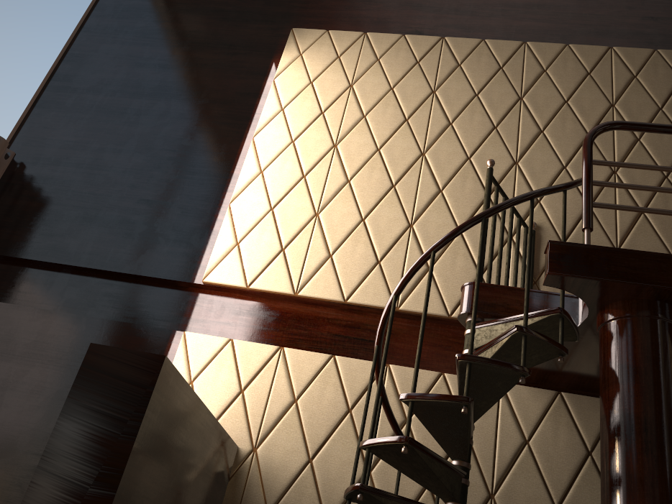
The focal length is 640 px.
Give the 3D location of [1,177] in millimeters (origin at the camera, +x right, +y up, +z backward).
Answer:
(-2404, 533, -4539)

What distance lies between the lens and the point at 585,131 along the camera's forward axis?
4266 millimetres

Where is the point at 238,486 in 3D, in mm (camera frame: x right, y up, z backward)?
(-495, -1190, -3233)

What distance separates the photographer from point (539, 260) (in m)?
3.77

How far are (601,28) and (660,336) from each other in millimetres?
3168

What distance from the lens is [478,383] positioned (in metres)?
2.54

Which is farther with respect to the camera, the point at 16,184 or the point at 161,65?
the point at 161,65

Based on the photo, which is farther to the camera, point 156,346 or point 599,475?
point 156,346

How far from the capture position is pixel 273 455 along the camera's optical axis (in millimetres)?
3298

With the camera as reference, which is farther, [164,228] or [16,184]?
[16,184]

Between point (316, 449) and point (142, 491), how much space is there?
1.20 m

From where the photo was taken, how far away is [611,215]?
3905mm

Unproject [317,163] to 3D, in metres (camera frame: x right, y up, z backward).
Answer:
(-0.13, 0.60, -4.33)

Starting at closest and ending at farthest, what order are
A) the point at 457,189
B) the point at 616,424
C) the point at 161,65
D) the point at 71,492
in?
1. the point at 71,492
2. the point at 616,424
3. the point at 457,189
4. the point at 161,65

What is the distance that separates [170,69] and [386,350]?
3.31 metres

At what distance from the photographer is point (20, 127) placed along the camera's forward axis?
15.7 ft

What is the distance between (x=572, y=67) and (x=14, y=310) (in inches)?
161

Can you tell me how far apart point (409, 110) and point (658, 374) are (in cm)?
265

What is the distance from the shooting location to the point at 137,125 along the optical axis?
470 cm

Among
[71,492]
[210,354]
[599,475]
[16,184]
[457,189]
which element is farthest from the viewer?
[16,184]

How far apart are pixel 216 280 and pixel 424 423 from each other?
70.9 inches

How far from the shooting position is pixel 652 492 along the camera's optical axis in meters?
2.19

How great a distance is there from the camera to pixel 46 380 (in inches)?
144
